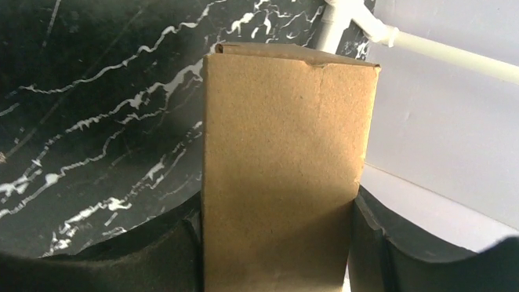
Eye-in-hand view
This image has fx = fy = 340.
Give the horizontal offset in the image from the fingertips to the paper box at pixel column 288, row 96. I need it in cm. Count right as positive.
0.4

